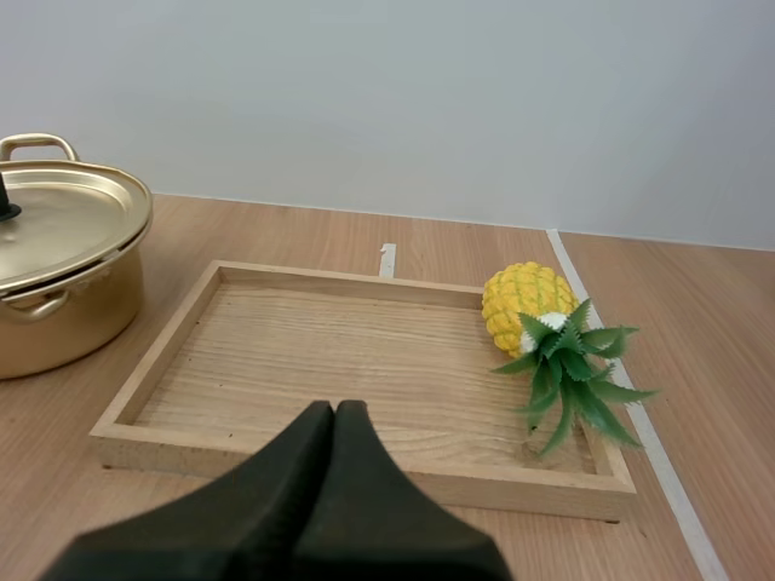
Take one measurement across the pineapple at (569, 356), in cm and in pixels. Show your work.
Physical size ≈ 6.2 cm
Endpoints: (511, 373), (624, 341)
Size in pixels = √((624 − 511)² + (373 − 341)²) = 117 px
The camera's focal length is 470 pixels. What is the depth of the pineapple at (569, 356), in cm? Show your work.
Distance from the camera = focal length × physical size / size in pixels = 470 × 6.2 / 117 = 24.9 cm
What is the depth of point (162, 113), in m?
0.433
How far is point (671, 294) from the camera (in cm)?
40.4
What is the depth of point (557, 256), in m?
0.442
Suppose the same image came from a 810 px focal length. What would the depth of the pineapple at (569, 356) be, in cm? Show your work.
Distance from the camera = focal length × physical size / size in pixels = 810 × 6.2 / 117 = 42.9 cm
